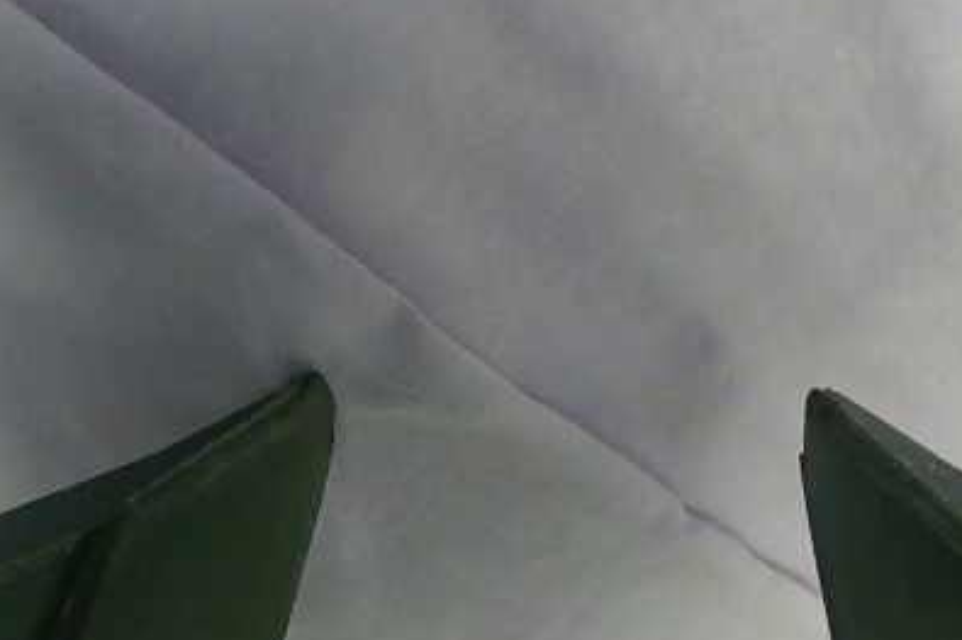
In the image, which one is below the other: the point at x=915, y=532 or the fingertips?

The point at x=915, y=532.

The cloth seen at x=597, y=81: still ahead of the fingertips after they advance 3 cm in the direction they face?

Yes.

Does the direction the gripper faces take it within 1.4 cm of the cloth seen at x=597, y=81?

No.

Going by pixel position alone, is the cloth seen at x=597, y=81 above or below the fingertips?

Above.

